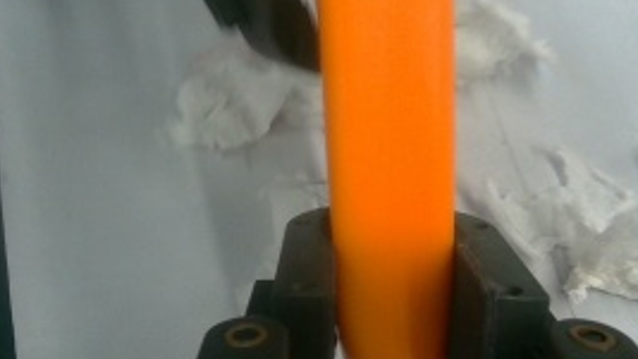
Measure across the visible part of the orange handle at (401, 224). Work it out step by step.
Actual size ~ 2.1 cm
Opposite edges: (331, 226), (453, 223)
Apparent size = sqrt((453 - 331)**2 + (226 - 223)**2) = 122 px
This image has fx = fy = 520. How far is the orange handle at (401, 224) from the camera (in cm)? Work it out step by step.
Distance from the camera = focal length * actual size / apparent size = 520 * 2.1 / 122 = 9.0 cm
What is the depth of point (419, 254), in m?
0.087
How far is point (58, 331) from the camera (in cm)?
18.7
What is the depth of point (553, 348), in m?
0.069
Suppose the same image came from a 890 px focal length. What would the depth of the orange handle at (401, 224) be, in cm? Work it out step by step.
Distance from the camera = focal length * actual size / apparent size = 890 * 2.1 / 122 = 15.3 cm
